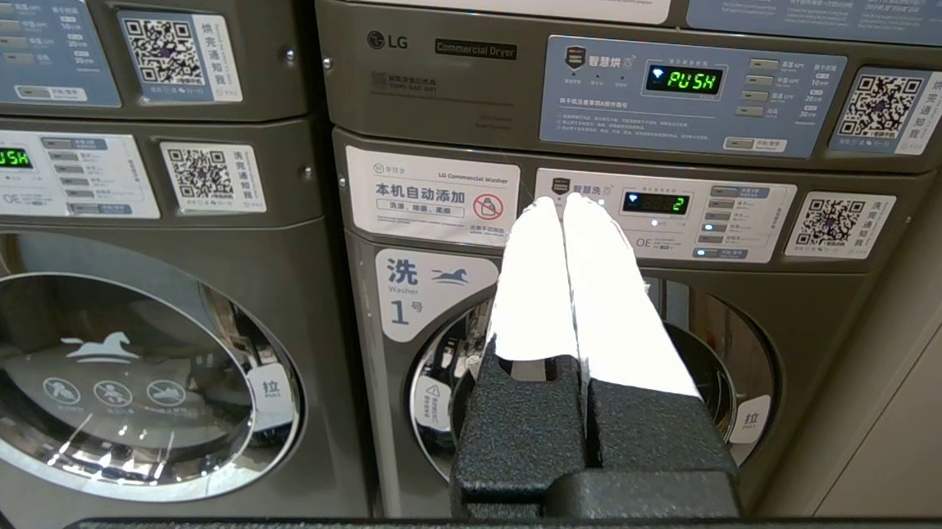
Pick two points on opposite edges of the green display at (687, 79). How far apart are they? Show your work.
True size: about 7.1 cm
Edge pixels: (646, 77), (721, 82)
Size in pixels = sqrt((721 - 646)^2 + (82 - 77)^2) = 75 px
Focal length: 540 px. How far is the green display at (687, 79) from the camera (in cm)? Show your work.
Distance from the camera = focal length * true size / size in pixels = 540 * 7.1 / 75 = 51.1 cm
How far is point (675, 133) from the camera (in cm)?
53.0
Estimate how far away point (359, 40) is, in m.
0.503
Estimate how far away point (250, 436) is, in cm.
83.5
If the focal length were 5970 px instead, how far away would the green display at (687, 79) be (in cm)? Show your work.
Distance from the camera = focal length * true size / size in pixels = 5970 * 7.1 / 75 = 565.2 cm
